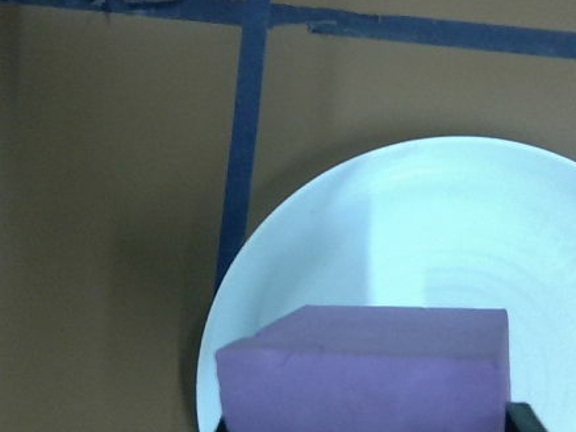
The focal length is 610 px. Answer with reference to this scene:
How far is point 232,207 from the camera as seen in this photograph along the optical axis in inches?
9.70

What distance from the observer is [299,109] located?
9.50 inches

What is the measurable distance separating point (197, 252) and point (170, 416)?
0.225 ft

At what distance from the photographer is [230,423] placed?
14.1 centimetres

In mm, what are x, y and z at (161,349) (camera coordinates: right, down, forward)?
(-51, 54, 252)

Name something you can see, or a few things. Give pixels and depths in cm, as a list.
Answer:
- purple block (367, 419): 13.4 cm
- pale blue plate (535, 294): 22.9 cm

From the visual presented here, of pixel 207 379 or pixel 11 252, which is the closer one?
pixel 207 379

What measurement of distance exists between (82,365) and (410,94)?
6.80 inches

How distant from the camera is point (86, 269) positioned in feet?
0.836

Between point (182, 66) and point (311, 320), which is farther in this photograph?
point (182, 66)

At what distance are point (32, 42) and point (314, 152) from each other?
123mm

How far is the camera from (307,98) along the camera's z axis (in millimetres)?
241

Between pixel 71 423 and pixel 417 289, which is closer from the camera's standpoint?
pixel 417 289

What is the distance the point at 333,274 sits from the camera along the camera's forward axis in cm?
23.9

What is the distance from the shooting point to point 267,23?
0.241m

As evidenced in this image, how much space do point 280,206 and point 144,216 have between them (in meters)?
0.059

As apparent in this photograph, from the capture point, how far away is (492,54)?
0.756ft

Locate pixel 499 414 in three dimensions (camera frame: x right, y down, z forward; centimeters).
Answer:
(4.5, 4.3, 12.8)
